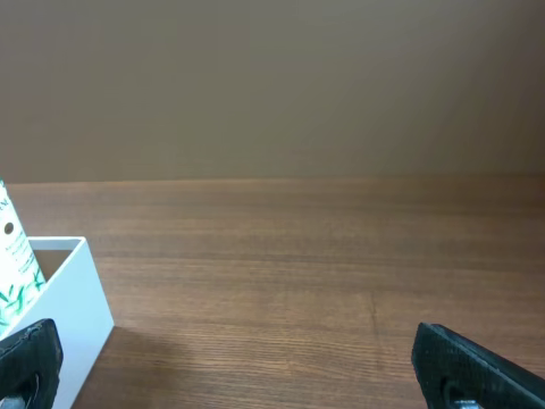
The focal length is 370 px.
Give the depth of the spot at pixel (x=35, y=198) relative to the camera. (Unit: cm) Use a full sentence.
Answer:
Measured from the camera, the spot at pixel (x=35, y=198) is 60.2 centimetres away.
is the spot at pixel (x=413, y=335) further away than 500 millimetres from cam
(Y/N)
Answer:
N
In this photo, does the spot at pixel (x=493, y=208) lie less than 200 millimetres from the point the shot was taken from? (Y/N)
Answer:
N
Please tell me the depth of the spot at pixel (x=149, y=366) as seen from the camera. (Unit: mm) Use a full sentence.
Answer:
In this image, the depth of the spot at pixel (x=149, y=366) is roughly 304 millimetres.
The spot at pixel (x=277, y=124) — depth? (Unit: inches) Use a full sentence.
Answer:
From the lens, the spot at pixel (x=277, y=124) is about 22.9 inches away.
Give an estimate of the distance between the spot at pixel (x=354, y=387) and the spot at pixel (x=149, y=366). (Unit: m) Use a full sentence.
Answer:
The direct distance between the spot at pixel (x=354, y=387) and the spot at pixel (x=149, y=366) works out to 0.168 metres.
